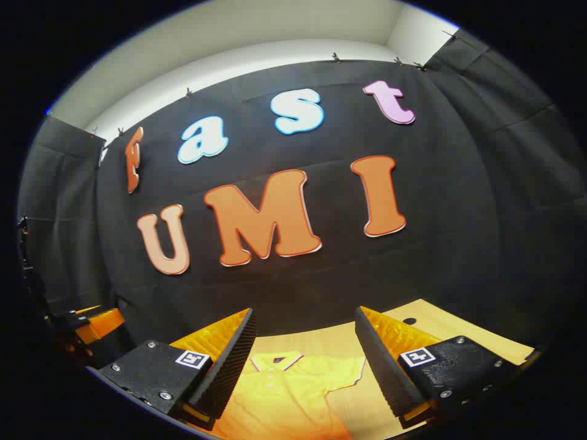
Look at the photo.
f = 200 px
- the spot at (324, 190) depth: 62.4 cm
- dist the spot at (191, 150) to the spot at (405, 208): 84.9 cm
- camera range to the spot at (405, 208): 61.4 cm
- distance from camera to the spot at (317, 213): 62.4 cm
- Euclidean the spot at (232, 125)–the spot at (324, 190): 46.2 cm
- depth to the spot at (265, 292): 64.8 cm
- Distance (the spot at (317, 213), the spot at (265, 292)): 36.1 cm
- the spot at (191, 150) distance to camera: 65.9 cm
